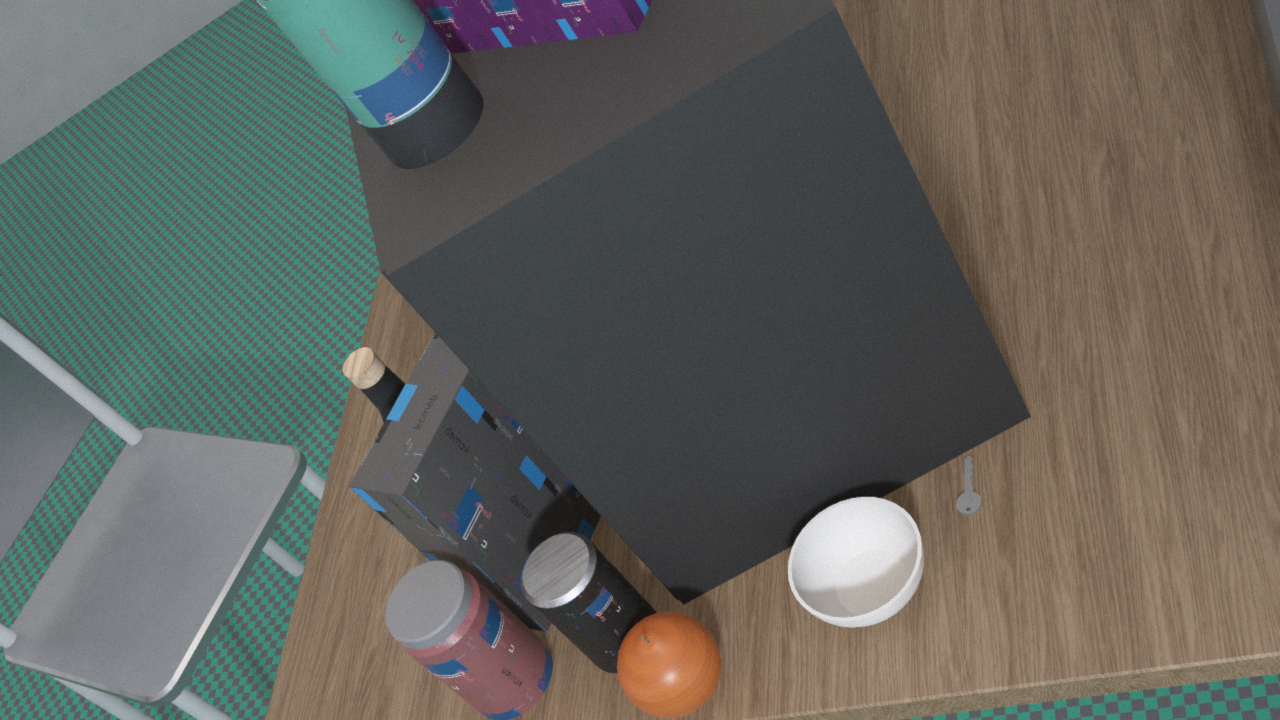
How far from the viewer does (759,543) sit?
120.5cm

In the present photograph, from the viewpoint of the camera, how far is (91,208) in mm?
4086

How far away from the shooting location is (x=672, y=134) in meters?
0.919

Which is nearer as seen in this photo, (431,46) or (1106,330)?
(431,46)

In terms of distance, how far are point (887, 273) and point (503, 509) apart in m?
0.380

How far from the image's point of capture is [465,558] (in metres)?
1.194

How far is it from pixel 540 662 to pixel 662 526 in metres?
0.170

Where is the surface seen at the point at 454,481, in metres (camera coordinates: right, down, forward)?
(-0.144, 0.095, 1.171)

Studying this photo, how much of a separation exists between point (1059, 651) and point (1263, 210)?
1.344 feet

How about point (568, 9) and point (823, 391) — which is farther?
point (823, 391)

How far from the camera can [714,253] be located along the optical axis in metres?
0.991

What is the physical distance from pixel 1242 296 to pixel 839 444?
0.334 meters

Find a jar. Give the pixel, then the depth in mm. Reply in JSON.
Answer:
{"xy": [469, 640], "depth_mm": 1159}

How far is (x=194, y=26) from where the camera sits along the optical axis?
14.537 ft

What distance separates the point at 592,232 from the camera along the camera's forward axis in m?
0.953

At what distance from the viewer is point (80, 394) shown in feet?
7.988

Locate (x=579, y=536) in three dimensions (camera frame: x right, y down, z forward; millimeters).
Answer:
(-47, 136, 1163)

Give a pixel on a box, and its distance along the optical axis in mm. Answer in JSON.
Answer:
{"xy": [468, 480], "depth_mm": 1184}

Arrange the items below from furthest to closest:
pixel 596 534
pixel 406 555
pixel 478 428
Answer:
pixel 406 555, pixel 596 534, pixel 478 428
